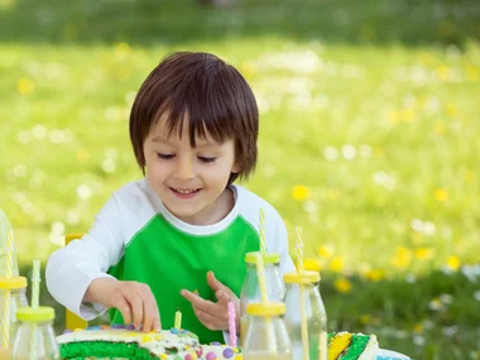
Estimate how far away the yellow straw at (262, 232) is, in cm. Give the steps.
Endpoints: (261, 208), (263, 256)
Real size ≈ 10.3 cm
Size in pixels = √((263 - 261)² + (256 - 208)²) = 48 px
Focal length ≈ 1990 px
Depth = focal length · real size / size in pixels = 1990 · 10.3 / 48 = 427.0 cm
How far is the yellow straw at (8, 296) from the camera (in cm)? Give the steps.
Endpoints: (11, 230), (6, 346)
Real size ≈ 23.4 cm
Size in pixels = √((11 - 6)² + (346 - 230)²) = 116 px
Depth = focal length · real size / size in pixels = 1990 · 23.4 / 116 = 401.4 cm
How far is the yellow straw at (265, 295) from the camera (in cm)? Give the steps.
Endpoints: (258, 253), (272, 351)
Real size ≈ 18.1 cm
Size in pixels = √((272 - 258)² + (351 - 253)²) = 99 px
Depth = focal length · real size / size in pixels = 1990 · 18.1 / 99 = 363.8 cm
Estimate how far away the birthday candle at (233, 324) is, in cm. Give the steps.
Endpoints: (231, 301), (233, 346)
Real size ≈ 10.5 cm
Size in pixels = √((233 - 231)² + (346 - 301)²) = 45 px
Depth = focal length · real size / size in pixels = 1990 · 10.5 / 45 = 464.3 cm
